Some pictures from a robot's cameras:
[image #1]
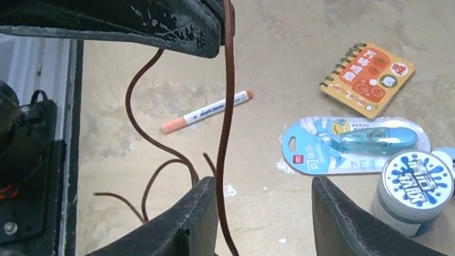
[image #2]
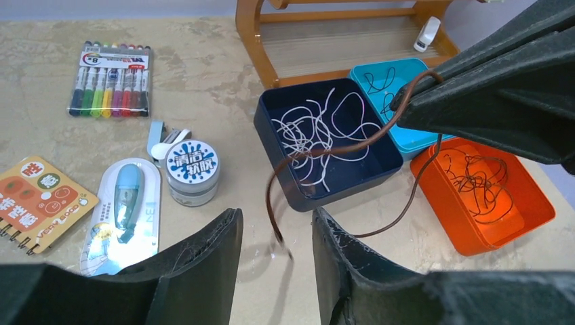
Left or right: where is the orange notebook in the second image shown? left
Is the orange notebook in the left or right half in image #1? right
